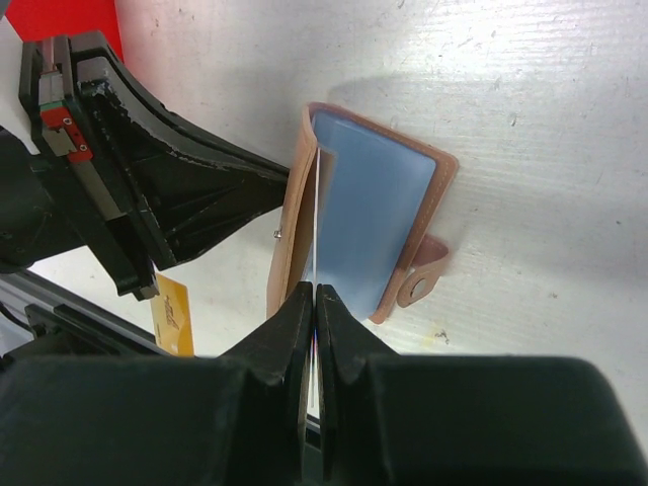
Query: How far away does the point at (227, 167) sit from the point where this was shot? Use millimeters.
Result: 191 millimeters
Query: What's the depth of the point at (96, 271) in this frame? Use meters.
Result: 0.410 meters
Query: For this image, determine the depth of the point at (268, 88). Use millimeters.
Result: 227 millimeters
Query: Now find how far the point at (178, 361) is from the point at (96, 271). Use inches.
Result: 17.2 inches
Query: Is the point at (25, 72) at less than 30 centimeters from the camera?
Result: yes
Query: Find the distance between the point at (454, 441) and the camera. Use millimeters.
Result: 29 millimeters
